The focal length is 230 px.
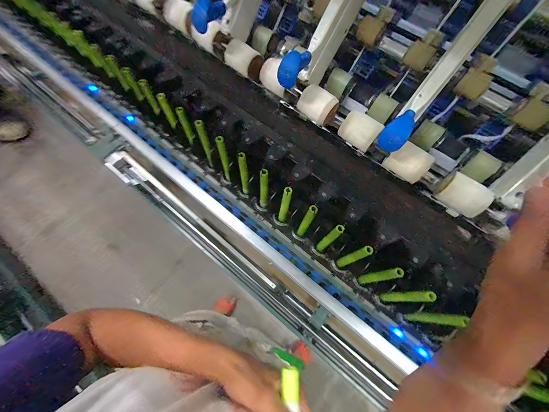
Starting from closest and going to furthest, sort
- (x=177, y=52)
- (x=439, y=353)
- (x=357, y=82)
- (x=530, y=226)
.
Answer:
(x=530, y=226) < (x=439, y=353) < (x=357, y=82) < (x=177, y=52)

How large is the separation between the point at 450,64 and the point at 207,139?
1.764 feet

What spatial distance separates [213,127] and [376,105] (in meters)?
0.44

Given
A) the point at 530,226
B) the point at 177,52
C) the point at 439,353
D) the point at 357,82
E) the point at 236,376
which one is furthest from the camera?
the point at 177,52

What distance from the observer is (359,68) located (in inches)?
13.28

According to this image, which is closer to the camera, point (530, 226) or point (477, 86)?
point (530, 226)

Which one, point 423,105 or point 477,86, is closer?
point 423,105

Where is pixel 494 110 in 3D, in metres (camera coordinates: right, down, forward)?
(0.270, -0.117, 0.288)

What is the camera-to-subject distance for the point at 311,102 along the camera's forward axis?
0.31 metres

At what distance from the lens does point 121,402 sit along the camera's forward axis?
22.8 centimetres

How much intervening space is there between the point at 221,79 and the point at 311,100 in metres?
0.33

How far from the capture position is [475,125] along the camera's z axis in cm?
30.1

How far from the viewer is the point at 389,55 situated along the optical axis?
32.6 cm

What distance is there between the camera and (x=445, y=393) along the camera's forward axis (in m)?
0.23

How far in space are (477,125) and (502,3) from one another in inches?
5.27

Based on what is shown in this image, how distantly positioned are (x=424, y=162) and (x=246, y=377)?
32.2 centimetres

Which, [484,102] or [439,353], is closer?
[439,353]

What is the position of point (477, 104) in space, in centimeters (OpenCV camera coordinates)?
(25.5, -12.7, 29.3)

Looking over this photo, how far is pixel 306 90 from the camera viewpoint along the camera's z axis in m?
0.31

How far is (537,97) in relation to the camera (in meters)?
0.27

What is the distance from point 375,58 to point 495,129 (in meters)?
0.18

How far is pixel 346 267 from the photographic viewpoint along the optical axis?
63.4cm

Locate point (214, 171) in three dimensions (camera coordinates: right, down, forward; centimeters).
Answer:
(-18.7, -10.9, 72.9)
